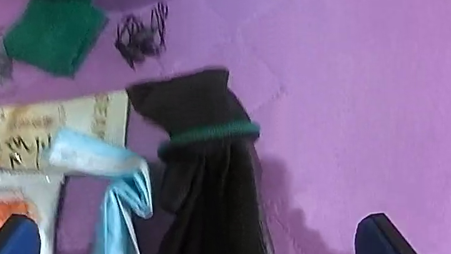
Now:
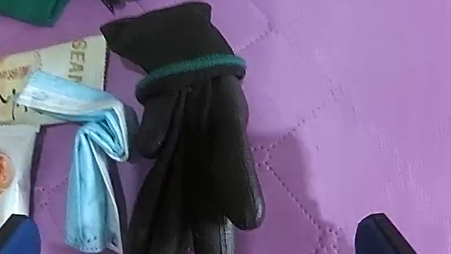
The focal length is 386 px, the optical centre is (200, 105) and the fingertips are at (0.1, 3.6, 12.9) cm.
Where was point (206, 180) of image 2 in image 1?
[223, 235]
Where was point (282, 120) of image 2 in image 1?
[289, 176]
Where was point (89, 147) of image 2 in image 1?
[117, 204]
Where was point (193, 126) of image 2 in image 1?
[212, 186]
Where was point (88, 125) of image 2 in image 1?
[116, 183]
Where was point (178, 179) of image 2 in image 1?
[198, 234]
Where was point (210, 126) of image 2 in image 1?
[228, 187]
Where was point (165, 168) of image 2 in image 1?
[185, 223]
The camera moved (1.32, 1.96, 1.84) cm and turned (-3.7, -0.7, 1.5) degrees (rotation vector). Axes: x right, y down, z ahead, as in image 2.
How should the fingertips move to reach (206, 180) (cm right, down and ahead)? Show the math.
In image 1: (223, 235)
Lens distortion: too large to triangulate
Estimated depth ≈ 17.7 cm
Right of the camera = (x − centre x) × depth ÷ focal length = (206 − 200) × 17.7 ÷ 386 = 0.3 cm
Down from the camera = (y − centre y) × depth ÷ focal length = (180 − 105) × 17.7 ÷ 386 = 3.4 cm
Offset = (right, down, depth) − fingertips = (0.3, 3.4, 17.7) − (0.1, 3.6, 12.9) = (0.2, -0.2, 4.8) cm
Between the fingers? no
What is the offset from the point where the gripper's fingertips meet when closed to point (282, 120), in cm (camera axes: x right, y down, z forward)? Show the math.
In image 1: (289, 176)
Lens distortion: too large to triangulate
Estimated depth ≈ 21.2 cm
Right of the camera = (x − centre x) × depth ÷ focal length = (282 − 200) × 21.2 ÷ 386 = 4.5 cm
Down from the camera = (y − centre y) × depth ÷ focal length = (120 − 105) × 21.2 ÷ 386 = 0.8 cm
Offset = (right, down, depth) − fingertips = (4.5, 0.8, 21.2) − (0.1, 3.6, 12.9) = (4.4, -2.8, 8.3) cm
Between the fingers? no
